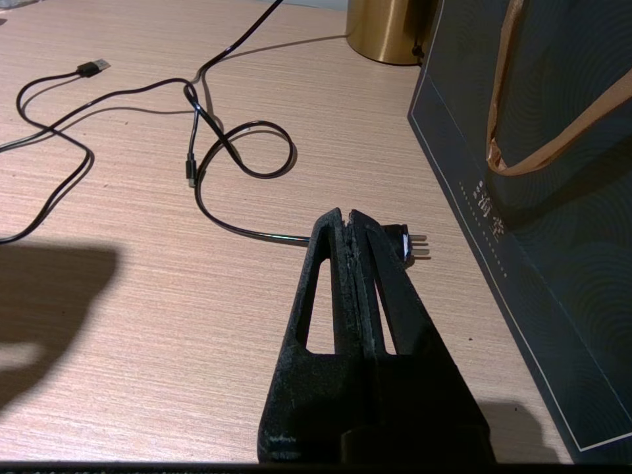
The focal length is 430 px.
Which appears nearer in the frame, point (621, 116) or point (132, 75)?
point (621, 116)

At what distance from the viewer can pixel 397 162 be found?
0.380 metres

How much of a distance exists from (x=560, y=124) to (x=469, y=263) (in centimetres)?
13.1

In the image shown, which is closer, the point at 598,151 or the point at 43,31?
the point at 598,151

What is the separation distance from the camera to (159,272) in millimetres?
304

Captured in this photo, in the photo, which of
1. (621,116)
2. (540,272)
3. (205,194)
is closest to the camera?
(621,116)

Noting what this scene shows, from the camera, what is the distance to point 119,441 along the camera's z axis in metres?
0.236

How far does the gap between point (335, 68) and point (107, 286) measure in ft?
1.057

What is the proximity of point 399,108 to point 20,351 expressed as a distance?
1.233ft

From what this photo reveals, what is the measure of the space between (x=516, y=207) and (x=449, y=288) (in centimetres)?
7.5

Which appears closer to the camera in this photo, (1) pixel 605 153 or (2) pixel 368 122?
(1) pixel 605 153

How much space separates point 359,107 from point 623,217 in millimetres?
280

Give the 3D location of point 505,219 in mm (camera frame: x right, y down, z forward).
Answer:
(123, -11, 276)

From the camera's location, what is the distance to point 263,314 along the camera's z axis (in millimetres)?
287

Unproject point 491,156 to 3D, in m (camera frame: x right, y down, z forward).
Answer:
(0.099, -0.045, 0.240)

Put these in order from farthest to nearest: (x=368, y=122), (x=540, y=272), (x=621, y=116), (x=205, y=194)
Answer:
(x=368, y=122) → (x=205, y=194) → (x=540, y=272) → (x=621, y=116)

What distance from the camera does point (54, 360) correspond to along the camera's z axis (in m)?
0.262

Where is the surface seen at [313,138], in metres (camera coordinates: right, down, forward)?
(-0.003, -0.091, 0.395)

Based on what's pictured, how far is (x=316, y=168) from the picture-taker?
0.372 metres

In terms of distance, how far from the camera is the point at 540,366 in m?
0.258

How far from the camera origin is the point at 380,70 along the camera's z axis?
46.5cm

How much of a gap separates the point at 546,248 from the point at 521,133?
0.067 m

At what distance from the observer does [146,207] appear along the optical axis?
0.339 m
